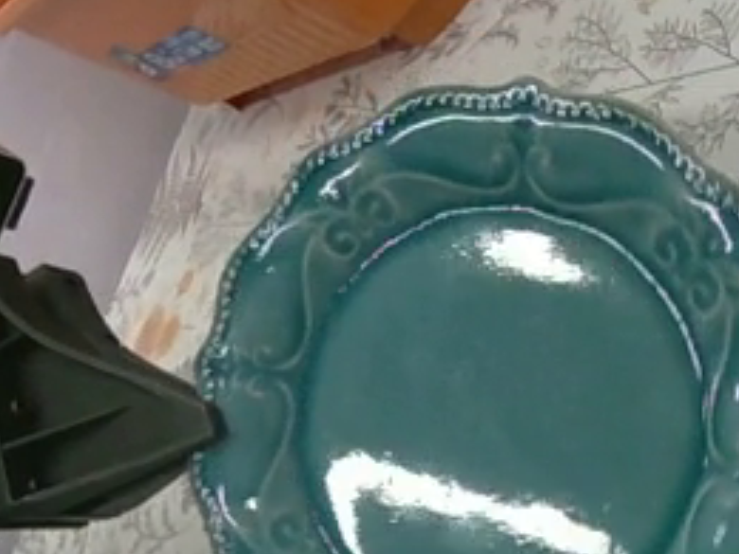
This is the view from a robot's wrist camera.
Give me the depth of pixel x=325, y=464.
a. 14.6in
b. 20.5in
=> a
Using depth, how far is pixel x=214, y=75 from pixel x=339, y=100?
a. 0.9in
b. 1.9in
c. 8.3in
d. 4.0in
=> d
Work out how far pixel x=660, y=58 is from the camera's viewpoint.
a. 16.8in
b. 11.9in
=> a
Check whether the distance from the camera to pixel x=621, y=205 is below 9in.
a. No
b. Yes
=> a
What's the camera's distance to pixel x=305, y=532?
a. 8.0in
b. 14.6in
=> b
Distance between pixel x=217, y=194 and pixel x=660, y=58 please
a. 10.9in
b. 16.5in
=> b
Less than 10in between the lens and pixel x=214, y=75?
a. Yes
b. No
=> b
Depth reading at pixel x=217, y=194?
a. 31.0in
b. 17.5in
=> a
